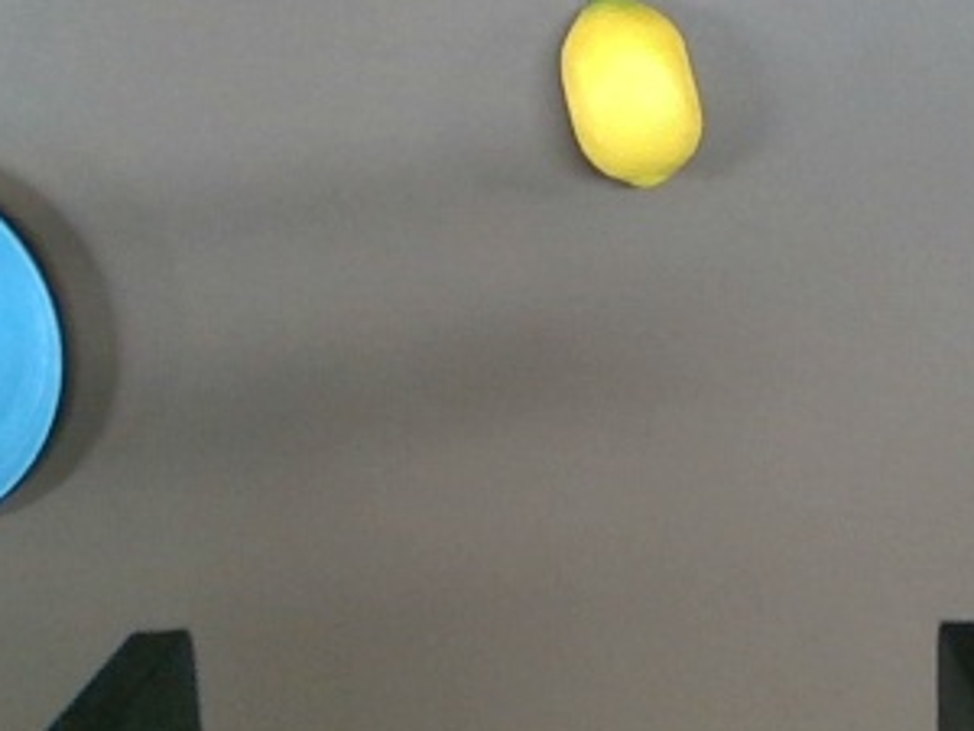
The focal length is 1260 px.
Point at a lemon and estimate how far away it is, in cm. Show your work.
Position in the image: (628, 79)
Edge pixels: (566, 102), (689, 71)
Span in pixels = √((689 - 566)² + (102 - 71)²) = 127 px
Actual span ≈ 5.7 cm
Distance from the camera = focal length · actual span / span in pixels = 1260 · 5.7 / 127 = 56.6 cm
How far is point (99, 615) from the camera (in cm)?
66.3
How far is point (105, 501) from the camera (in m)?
0.653
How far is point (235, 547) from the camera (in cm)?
65.5
